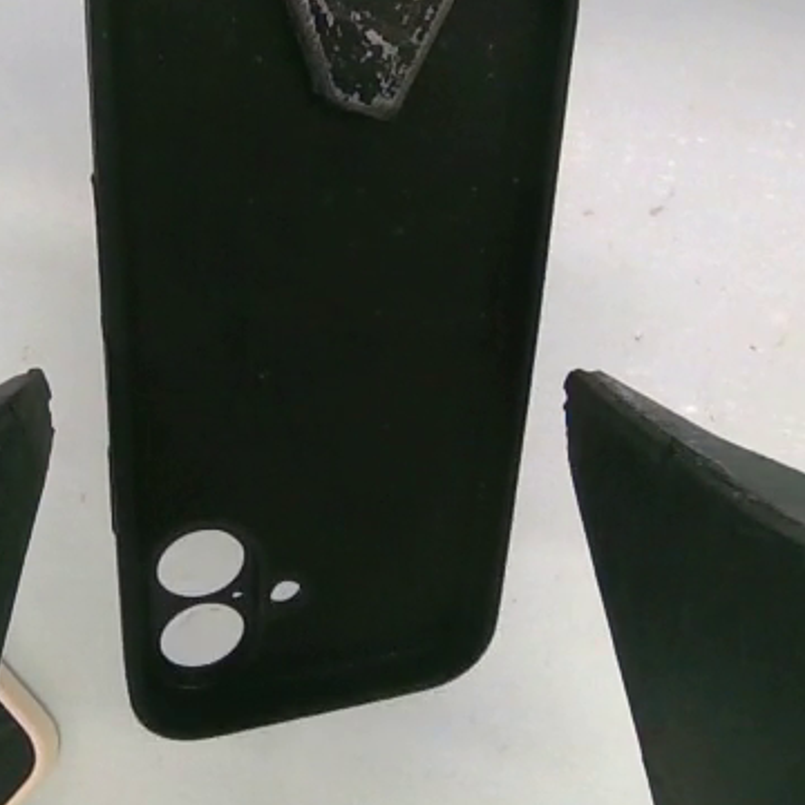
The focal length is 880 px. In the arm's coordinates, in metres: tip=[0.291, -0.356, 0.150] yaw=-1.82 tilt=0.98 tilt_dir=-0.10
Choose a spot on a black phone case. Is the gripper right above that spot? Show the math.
Black phone case: at (332, 347)
Going straight down, the gripper lands at: (305, 390)
Offset right in the image ~ 0.004 m
Offset up in the image ~ 0.007 m
Image right, in the arm's axes = (cos(yaw), sin(yaw)) = (cos(-1.82), sin(-1.82)) = (-0.247, -0.969)
Image up, in the arm's axes = (-sin(yaw), cos(yaw)) = (0.969, -0.247)
Move = offset right * image right + offset up * image up = 0.004 * (-0.247, -0.969) + 0.007 * (0.969, -0.247) = (0.006, -0.006) m
Goal = tip + move = (0.291, -0.356) + (0.006, -0.006) = (0.297, -0.362) m
Distance to move = sqrt(0.006**2 + (-0.006)**2) = 0.008 m
Lined up (within 0.02 m)? 0.008 < 0.02, so yes
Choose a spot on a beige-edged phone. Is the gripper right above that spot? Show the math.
Beige-edged phone: at (23, 745)
Going straight down, the gripper lands at: (305, 390)
Offset right in the image ~ -0.131 m
Offset up in the image ~ -0.126 m
Image right, in the arm's axes = (cos(yaw), sin(yaw)) = (cos(-1.82), sin(-1.82)) = (-0.247, -0.969)
Image up, in the arm's axes = (-sin(yaw), cos(yaw)) = (0.969, -0.247)
Move = offset right * image right + offset up * image up = -0.131 * (-0.247, -0.969) + (-0.126) * (0.969, -0.247) = (-0.090, 0.158) m
Goal = tip + move = (0.291, -0.356) + (-0.090, 0.158) = (0.201, -0.198) m
Distance to move = sqrt((-0.090)**2 + 0.158**2) = 0.182 m
Lined up (within 0.02 m)? 0.182 >= 0.02, so no
